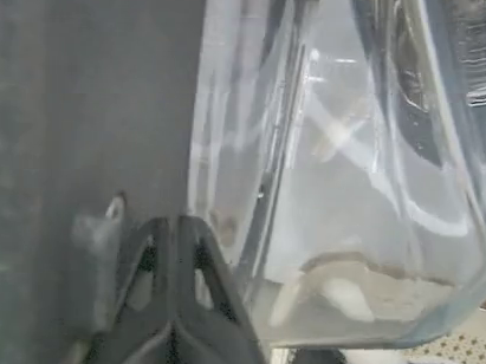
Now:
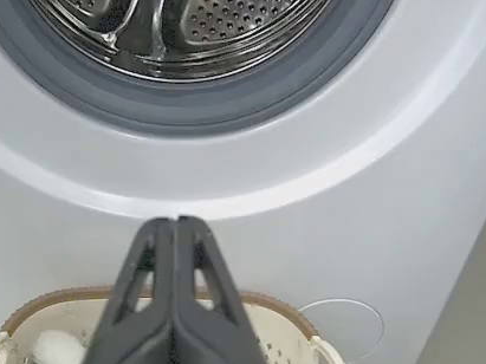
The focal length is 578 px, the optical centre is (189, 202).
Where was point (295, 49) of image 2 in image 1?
out of view
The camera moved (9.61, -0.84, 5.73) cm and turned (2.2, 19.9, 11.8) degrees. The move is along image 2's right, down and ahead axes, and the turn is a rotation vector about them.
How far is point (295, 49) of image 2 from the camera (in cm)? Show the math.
In image 1: out of view, so can't triangulate
Depth by eye ≈ 47.3 cm
